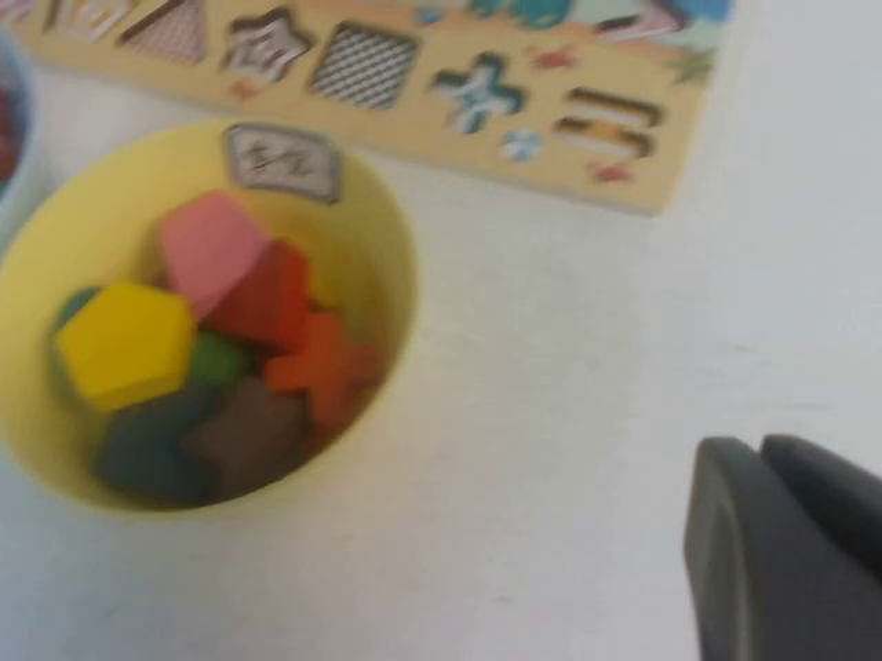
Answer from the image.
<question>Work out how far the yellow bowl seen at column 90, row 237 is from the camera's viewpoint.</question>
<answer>25.7 centimetres</answer>
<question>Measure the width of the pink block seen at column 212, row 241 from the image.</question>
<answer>3.3 centimetres</answer>
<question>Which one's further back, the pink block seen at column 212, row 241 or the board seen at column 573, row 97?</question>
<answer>the board</answer>
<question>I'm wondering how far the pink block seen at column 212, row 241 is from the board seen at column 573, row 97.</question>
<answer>14.5 centimetres</answer>
